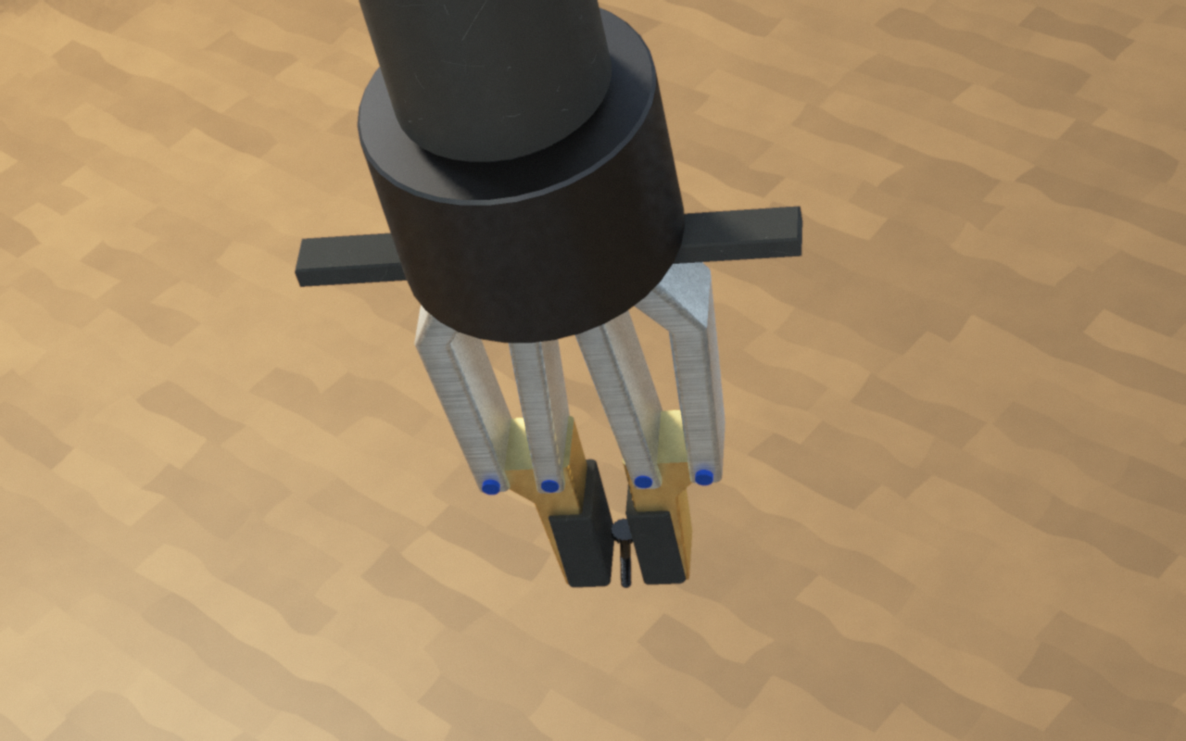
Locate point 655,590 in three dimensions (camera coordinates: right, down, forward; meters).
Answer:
(0.044, 0.155, 1.640)

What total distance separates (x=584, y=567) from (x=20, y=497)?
1.280 m

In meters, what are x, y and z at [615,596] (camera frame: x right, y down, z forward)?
(0.016, 0.159, 1.641)

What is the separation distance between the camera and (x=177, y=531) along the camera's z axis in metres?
1.754

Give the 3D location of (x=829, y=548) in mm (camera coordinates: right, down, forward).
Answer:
(167, 126, 1643)

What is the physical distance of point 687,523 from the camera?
0.607m

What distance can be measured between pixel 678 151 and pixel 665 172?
149.6 cm

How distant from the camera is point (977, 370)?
1.747 metres

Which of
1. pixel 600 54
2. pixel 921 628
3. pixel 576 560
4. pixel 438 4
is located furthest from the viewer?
pixel 921 628

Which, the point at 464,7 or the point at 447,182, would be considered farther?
the point at 447,182

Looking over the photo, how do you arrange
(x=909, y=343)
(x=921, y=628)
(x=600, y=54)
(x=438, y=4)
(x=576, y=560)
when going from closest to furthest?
(x=438, y=4)
(x=600, y=54)
(x=576, y=560)
(x=921, y=628)
(x=909, y=343)

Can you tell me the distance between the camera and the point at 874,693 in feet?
5.076

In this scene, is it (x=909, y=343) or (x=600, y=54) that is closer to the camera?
(x=600, y=54)

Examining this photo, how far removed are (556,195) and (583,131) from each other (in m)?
0.017

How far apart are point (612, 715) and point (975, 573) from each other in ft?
0.882

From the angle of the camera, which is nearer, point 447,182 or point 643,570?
point 447,182

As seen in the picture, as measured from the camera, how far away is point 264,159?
2.068 m

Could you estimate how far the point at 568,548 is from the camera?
599mm

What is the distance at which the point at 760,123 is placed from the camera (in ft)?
6.554

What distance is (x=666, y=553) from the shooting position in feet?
1.960

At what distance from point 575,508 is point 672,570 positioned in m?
0.033

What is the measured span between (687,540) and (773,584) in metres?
1.035

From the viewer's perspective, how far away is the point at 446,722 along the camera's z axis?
158.4 cm
